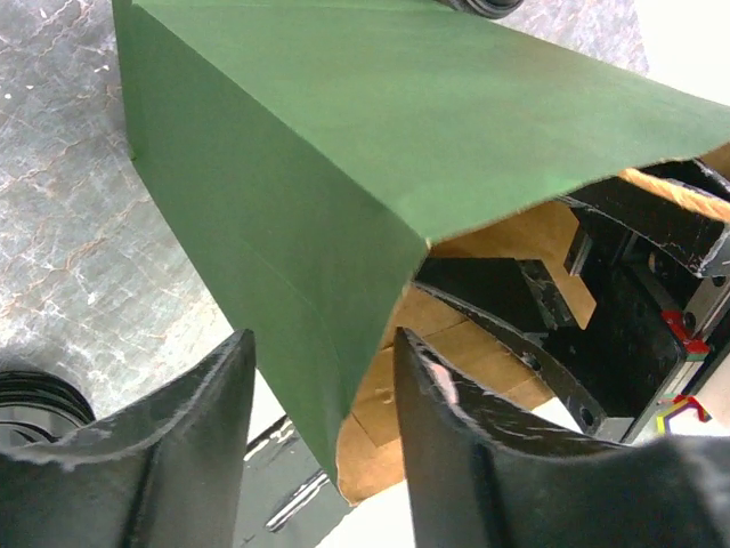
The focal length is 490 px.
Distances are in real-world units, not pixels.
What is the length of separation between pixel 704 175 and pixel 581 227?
0.087 meters

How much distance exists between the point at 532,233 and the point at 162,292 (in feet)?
0.806

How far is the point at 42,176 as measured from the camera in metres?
0.291

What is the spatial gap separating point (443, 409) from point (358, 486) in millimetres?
100

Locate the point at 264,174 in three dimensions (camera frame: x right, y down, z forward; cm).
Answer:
(-3.1, -3.0, 14.8)

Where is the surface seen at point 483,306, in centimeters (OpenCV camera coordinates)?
(5.7, 1.6, 24.5)

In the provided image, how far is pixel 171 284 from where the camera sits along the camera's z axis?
1.123 feet

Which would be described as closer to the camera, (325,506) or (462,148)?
(462,148)

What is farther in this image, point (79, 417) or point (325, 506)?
point (325, 506)

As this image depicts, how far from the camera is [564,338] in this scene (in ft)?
0.768

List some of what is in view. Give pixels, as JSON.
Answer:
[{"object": "green paper bag", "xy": [316, 147]}]

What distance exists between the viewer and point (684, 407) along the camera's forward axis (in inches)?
7.85

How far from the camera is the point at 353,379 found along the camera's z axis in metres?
0.131

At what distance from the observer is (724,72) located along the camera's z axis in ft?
2.183

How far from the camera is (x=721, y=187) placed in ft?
0.527

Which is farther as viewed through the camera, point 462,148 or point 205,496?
point 462,148

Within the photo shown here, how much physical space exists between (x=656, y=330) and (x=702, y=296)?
2.1 centimetres

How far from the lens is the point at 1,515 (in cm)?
3.6
